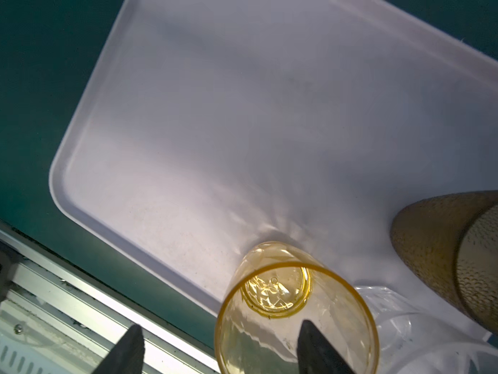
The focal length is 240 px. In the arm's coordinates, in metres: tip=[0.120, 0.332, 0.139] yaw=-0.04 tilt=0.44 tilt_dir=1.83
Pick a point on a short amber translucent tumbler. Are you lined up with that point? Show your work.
Short amber translucent tumbler: pixel (284, 290)
Spot straight below the gripper: (222, 295)
Error right in the image ~ 0.045 m
Error up in the image ~ -0.031 m (measured in the arm's xy plane; from this camera angle, the point appears above the landing spot)
Image right, in the arm's axes = (cos(yaw), sin(yaw)) = (cos(-0.04), sin(-0.04)) = (0.999, -0.040)
Image up, in the arm's axes = (-sin(yaw), cos(yaw)) = (0.040, 0.999)
Move = error right * image right + error up * image up = 0.045 * (0.999, -0.040) + (-0.031) * (0.040, 0.999) = (0.044, -0.033) m
New position = tip + move = (0.120, 0.332) + (0.044, -0.033) = (0.164, 0.299) m
Distance to move = sqrt(0.044**2 + (-0.033)**2) = 0.055 m
Lined up (within 0.02 m)? 0.055 >= 0.02, so no
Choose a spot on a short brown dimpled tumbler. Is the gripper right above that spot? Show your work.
Short brown dimpled tumbler: pixel (477, 243)
Spot straight below the gripper: (222, 295)
Error right in the image ~ 0.132 m
Error up in the image ~ 0.026 m
Image right, in the arm's axes = (cos(yaw), sin(yaw)) = (cos(-0.04), sin(-0.04)) = (0.999, -0.040)
Image up, in the arm's axes = (-sin(yaw), cos(yaw)) = (0.040, 0.999)
Move = error right * image right + error up * image up = 0.132 * (0.999, -0.040) + 0.026 * (0.040, 0.999) = (0.133, 0.021) m
New position = tip + move = (0.120, 0.332) + (0.133, 0.021) = (0.253, 0.353) m
Distance to move = sqrt(0.133**2 + 0.021**2) = 0.135 m
Lined up (within 0.02 m)? 0.135 >= 0.02, so no
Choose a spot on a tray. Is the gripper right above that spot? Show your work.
Tray: pixel (265, 120)
Spot straight below the gripper: (222, 295)
Error right in the image ~ 0.028 m
Error up in the image ~ 0.108 m
Image right, in the arm's axes = (cos(yaw), sin(yaw)) = (cos(-0.04), sin(-0.04)) = (0.999, -0.040)
Image up, in the arm's axes = (-sin(yaw), cos(yaw)) = (0.040, 0.999)
Move = error right * image right + error up * image up = 0.028 * (0.999, -0.040) + 0.108 * (0.040, 0.999) = (0.032, 0.107) m
New position = tip + move = (0.120, 0.332) + (0.032, 0.107) = (0.152, 0.439) m
Distance to move = sqrt(0.032**2 + 0.107**2) = 0.112 m
Lined up (within 0.02 m)? 0.112 >= 0.02, so no
